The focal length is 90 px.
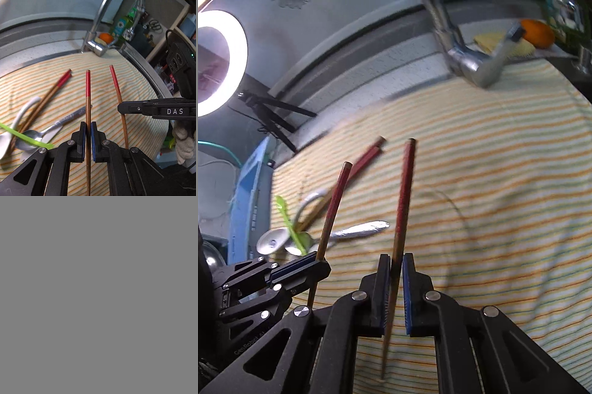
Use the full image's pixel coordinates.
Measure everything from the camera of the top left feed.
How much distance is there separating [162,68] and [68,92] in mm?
584

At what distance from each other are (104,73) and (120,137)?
0.176m

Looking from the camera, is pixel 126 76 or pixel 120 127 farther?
pixel 126 76

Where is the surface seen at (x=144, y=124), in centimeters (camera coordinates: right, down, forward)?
(12.9, 6.9, 22.2)

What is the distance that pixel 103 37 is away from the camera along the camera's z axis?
42.8 centimetres

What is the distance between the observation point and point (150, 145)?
0.657ft

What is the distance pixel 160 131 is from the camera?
245 mm

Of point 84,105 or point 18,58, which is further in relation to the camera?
point 18,58

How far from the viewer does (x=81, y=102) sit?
0.619 feet

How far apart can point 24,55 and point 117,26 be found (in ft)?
1.625

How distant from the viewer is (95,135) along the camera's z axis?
8.9 centimetres

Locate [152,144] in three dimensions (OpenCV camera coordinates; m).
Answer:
(0.156, 0.126, 0.205)

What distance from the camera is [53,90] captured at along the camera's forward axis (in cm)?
17.1

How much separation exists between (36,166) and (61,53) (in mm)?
342

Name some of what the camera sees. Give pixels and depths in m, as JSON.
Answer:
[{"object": "stirrer", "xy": [14, 133], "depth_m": 0.098}, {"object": "cloth", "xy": [135, 78], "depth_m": 0.312}, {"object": "tap", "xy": [97, 47], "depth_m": 0.276}]

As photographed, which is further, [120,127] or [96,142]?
[120,127]

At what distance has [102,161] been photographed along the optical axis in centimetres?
6.6

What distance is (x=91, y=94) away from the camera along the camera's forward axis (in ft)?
0.679
